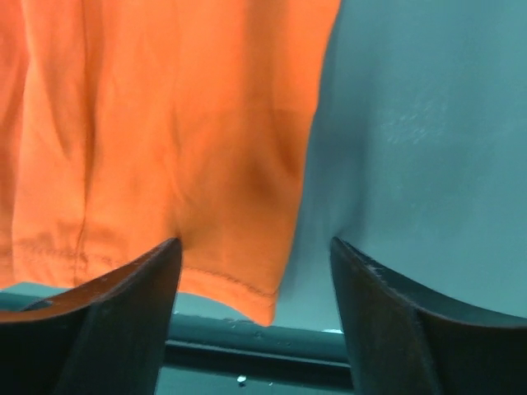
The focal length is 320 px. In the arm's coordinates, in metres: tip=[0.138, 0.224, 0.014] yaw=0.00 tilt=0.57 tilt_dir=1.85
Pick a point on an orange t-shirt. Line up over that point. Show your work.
Orange t-shirt: pixel (156, 118)
Spot straight below the gripper: (255, 243)
Error right in the image: about -0.044 m
Error up in the image: about 0.055 m
Image right, in the arm's axes = (cos(yaw), sin(yaw)) = (cos(0.00), sin(0.00)) = (1.000, 0.000)
Image up, in the arm's axes = (-sin(yaw), cos(yaw)) = (0.000, 1.000)
Move = error right * image right + error up * image up = -0.044 * (1.000, 0.000) + 0.055 * (0.000, 1.000) = (-0.044, 0.055) m
Goal = tip + move = (0.138, 0.224) + (-0.044, 0.055) = (0.094, 0.279) m
Length of the move = sqrt((-0.044)^2 + 0.055^2) = 0.070 m
Already lined up (within 0.02 m)? 0.070 >= 0.02, so no
